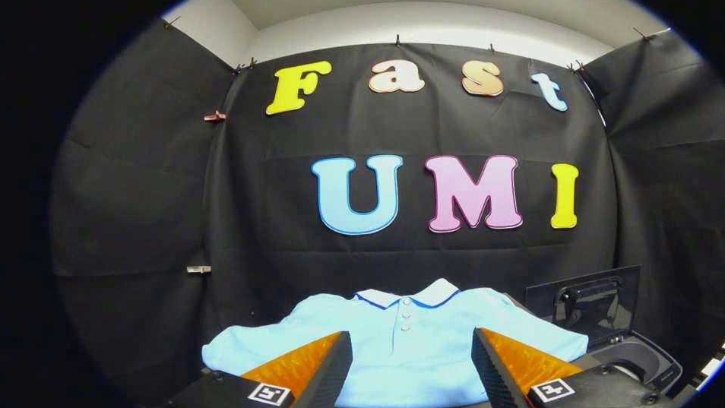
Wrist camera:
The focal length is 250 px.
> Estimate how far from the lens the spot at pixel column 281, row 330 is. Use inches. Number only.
9.8
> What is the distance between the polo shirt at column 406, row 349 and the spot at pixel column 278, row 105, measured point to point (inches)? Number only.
41.3
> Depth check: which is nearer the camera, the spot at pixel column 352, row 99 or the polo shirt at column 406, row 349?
polo shirt at column 406, row 349
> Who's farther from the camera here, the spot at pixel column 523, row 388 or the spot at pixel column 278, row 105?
spot at pixel column 278, row 105
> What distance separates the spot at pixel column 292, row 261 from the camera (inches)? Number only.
33.6
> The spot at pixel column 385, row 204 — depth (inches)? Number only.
33.6
